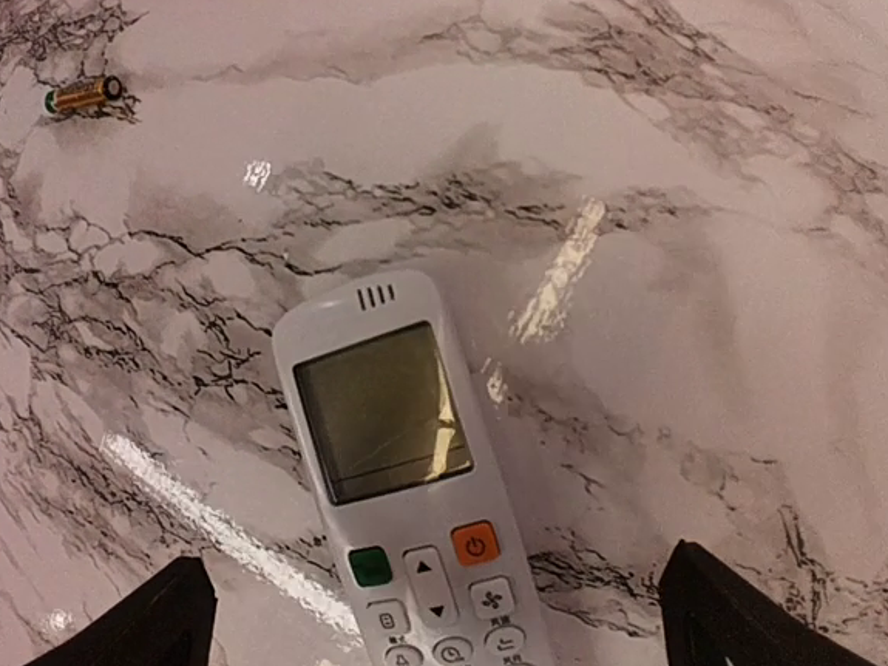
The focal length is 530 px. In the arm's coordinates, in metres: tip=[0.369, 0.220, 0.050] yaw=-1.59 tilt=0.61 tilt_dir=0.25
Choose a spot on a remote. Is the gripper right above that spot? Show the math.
Remote: pixel (406, 482)
Where the gripper would land: (456, 552)
Gap right in the image: about -0.011 m
Gap up in the image: about 0.017 m
Image right, in the arm's axes = (cos(yaw), sin(yaw)) = (cos(-1.59), sin(-1.59)) = (-0.019, -1.000)
Image up, in the arm's axes = (-sin(yaw), cos(yaw)) = (1.000, -0.019)
Move = gap right * image right + gap up * image up = -0.011 * (-0.019, -1.000) + 0.017 * (1.000, -0.019) = (0.017, 0.011) m
New position = tip + move = (0.369, 0.220) + (0.017, 0.011) = (0.386, 0.231) m
Distance to move = sqrt(0.017^2 + 0.011^2) = 0.02025 m
Lined up (within 0.02 m)? 0.02025 >= 0.02, so no
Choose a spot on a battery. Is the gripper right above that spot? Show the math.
Battery: pixel (94, 91)
Where the gripper would land: (456, 552)
Gap right in the image: about -0.144 m
Gap up in the image: about 0.153 m
Image right, in the arm's axes = (cos(yaw), sin(yaw)) = (cos(-1.59), sin(-1.59)) = (-0.019, -1.000)
Image up, in the arm's axes = (-sin(yaw), cos(yaw)) = (1.000, -0.019)
Move = gap right * image right + gap up * image up = -0.144 * (-0.019, -1.000) + 0.153 * (1.000, -0.019) = (0.156, 0.141) m
New position = tip + move = (0.369, 0.220) + (0.156, 0.141) = (0.525, 0.361) m
Distance to move = sqrt(0.156^2 + 0.141^2) = 0.210 m
Lined up (within 0.02 m)? 0.210 >= 0.02, so no
